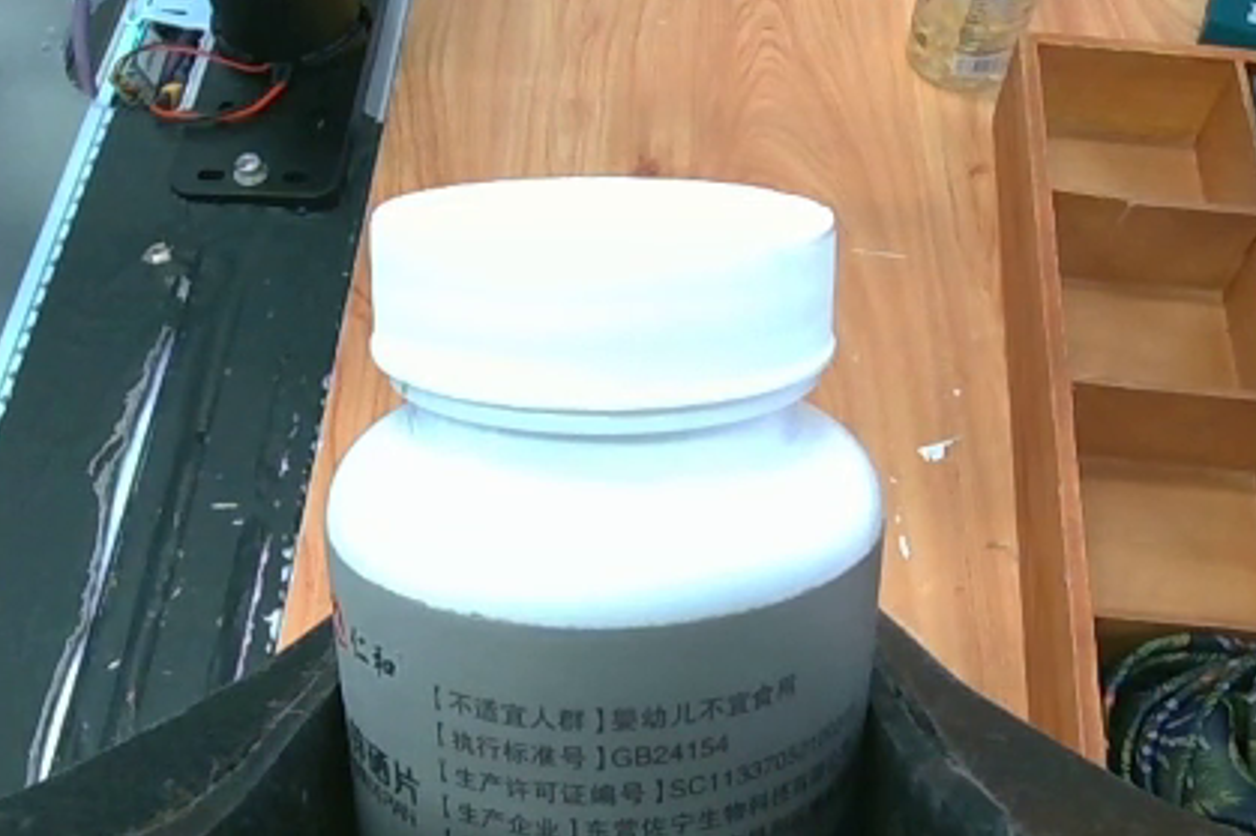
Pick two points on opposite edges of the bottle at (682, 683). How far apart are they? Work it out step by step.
Physical size ~ 4.5 cm
Endpoints: (343, 683), (867, 683)
Size in the image = 867 - 343 = 524 px
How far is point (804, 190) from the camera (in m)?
0.492
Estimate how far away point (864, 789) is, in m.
0.108
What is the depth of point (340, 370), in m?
0.441
